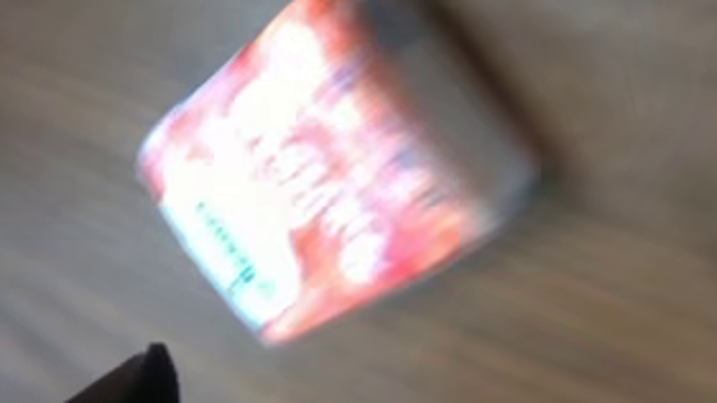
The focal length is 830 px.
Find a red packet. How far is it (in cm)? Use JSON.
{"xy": [338, 167], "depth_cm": 15.6}
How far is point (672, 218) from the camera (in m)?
0.156
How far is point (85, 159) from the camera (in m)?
0.233
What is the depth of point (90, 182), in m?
0.236
